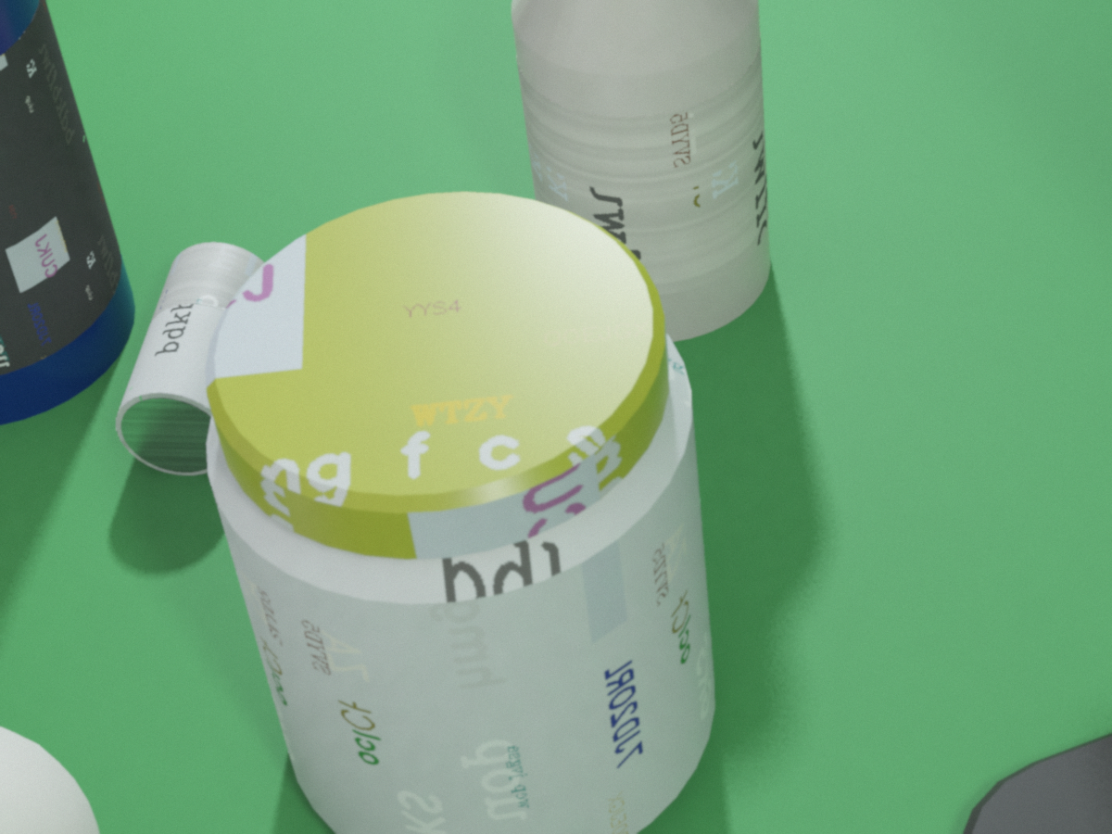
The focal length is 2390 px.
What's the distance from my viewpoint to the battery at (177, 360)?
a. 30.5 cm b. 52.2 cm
b
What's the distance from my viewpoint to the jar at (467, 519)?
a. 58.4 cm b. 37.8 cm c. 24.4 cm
b
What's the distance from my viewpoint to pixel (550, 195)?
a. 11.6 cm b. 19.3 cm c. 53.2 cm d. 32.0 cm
c
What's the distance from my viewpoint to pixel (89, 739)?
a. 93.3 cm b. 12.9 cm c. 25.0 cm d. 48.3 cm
d
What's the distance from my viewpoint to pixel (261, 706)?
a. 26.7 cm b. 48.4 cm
b
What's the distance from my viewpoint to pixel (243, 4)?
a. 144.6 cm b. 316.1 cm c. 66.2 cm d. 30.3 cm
c
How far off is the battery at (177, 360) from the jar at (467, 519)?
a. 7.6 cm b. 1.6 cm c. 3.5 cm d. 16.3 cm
d
